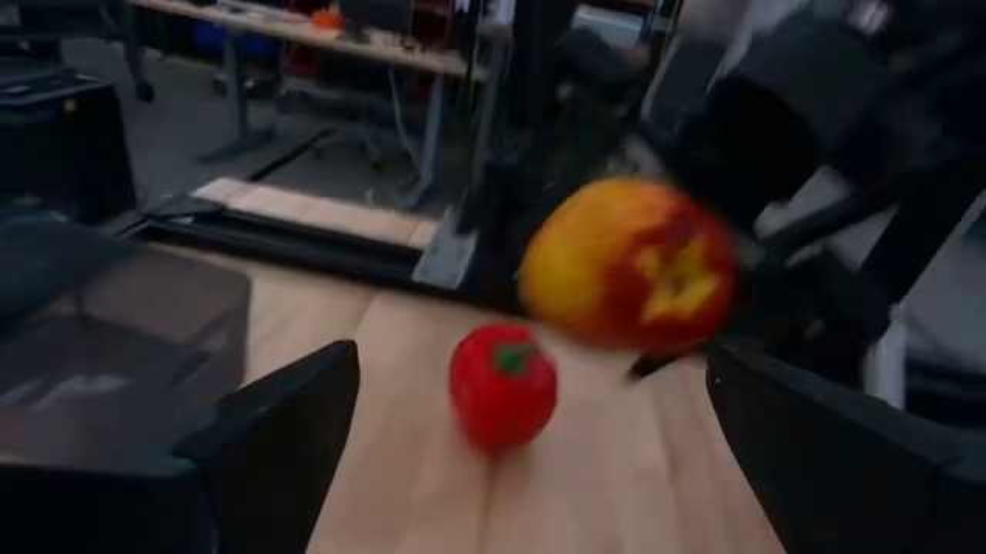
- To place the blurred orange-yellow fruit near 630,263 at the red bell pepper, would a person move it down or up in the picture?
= down
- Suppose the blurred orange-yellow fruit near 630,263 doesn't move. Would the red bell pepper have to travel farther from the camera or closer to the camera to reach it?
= closer
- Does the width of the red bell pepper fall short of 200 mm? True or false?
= True
